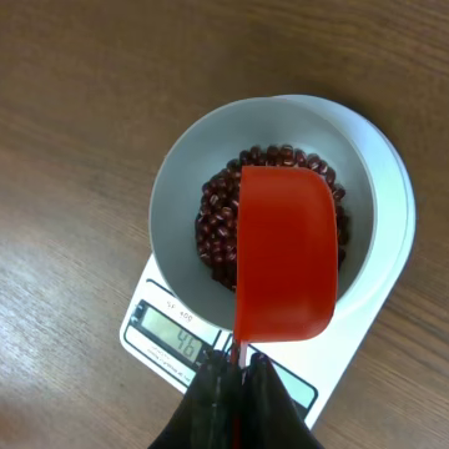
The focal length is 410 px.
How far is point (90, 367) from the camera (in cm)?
33.3
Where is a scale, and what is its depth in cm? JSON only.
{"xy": [167, 337], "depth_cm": 29.1}
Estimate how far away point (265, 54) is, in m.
0.299
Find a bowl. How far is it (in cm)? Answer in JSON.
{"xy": [262, 122], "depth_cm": 22.6}
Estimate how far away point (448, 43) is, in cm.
25.7
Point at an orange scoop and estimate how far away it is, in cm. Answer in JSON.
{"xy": [287, 256], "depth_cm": 9.6}
